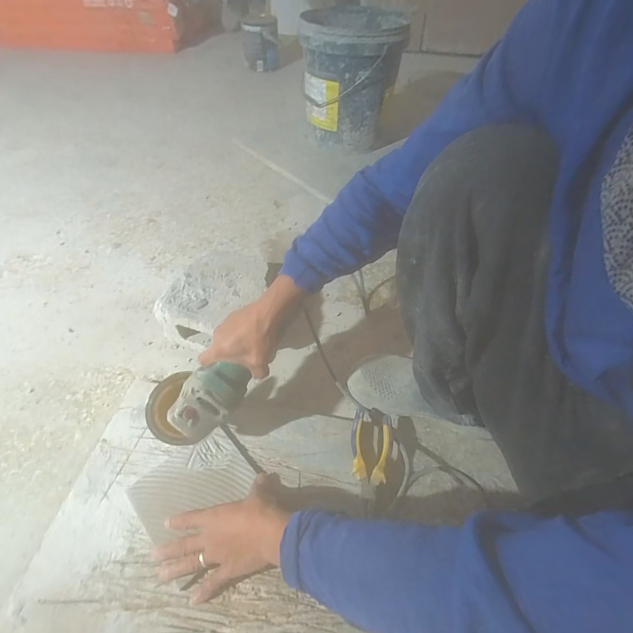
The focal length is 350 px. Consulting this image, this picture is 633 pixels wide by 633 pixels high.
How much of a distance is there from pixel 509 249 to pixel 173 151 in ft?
3.962

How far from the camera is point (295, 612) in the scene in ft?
1.384

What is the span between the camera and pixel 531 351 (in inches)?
12.63

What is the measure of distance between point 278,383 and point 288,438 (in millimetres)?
112

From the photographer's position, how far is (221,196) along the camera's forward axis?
1031mm

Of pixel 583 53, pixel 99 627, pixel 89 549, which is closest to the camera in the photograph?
pixel 583 53

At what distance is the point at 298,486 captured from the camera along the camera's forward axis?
0.509 m

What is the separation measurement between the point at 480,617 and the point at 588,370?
188mm

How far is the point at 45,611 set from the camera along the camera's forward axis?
411mm

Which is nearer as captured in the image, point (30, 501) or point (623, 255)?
point (623, 255)

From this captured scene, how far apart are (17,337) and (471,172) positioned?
2.702ft

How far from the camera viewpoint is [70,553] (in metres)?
0.446

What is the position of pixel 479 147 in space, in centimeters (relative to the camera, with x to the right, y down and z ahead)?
(11.9, -12.4, 25.7)

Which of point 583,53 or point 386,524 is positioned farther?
point 386,524

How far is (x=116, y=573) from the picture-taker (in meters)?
0.438

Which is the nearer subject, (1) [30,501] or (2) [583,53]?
(2) [583,53]

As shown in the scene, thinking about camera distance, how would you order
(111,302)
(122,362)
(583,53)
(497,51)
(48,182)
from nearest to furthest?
(583,53) < (497,51) < (122,362) < (111,302) < (48,182)

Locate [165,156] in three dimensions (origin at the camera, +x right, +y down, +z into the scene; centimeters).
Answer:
(-48.9, -51.8, 113.5)

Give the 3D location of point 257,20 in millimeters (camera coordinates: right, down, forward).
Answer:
(-275, -1385, 1639)

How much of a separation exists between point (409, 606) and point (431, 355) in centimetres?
22.6

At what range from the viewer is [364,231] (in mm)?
427

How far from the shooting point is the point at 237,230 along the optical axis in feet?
3.008

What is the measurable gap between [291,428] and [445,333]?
0.318 meters
